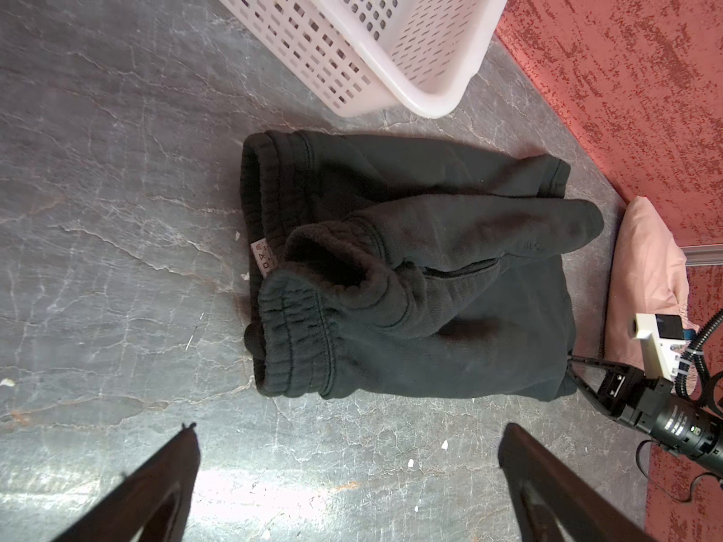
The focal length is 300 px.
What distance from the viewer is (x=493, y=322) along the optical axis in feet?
1.112

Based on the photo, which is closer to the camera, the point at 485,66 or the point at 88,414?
the point at 88,414

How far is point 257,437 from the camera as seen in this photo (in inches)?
8.95

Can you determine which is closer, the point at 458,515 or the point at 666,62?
the point at 458,515

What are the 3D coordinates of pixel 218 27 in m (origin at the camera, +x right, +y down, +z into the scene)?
(-0.107, -0.170, 0.222)

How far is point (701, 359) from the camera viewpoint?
394 millimetres

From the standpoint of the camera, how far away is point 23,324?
0.529ft

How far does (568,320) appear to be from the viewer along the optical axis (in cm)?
44.9

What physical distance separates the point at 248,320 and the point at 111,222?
0.341 ft

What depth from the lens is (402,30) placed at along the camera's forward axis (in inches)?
11.47

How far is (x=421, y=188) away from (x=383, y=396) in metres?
0.190

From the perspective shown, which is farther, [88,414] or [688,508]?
[688,508]

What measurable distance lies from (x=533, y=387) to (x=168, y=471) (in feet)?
1.368

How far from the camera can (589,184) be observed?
541 millimetres

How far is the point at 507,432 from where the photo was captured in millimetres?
94

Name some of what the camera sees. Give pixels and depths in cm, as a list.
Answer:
- waistband (295, 337): 19.2 cm
- white perforated basket (388, 84): 17.5 cm
- pink shorts (643, 281): 54.6 cm

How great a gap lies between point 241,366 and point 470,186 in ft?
0.932

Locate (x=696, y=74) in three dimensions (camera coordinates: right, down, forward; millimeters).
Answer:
(433, -238, 410)
